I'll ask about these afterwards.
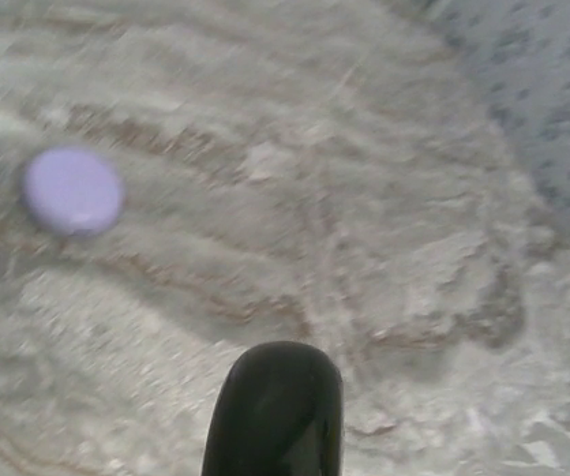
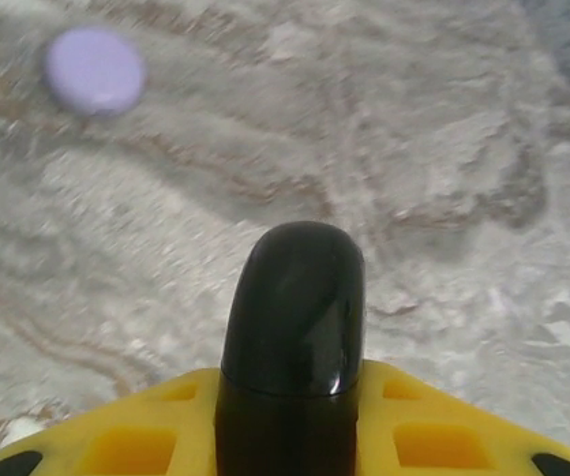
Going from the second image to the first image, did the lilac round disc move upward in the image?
no
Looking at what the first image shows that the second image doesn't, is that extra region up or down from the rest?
up
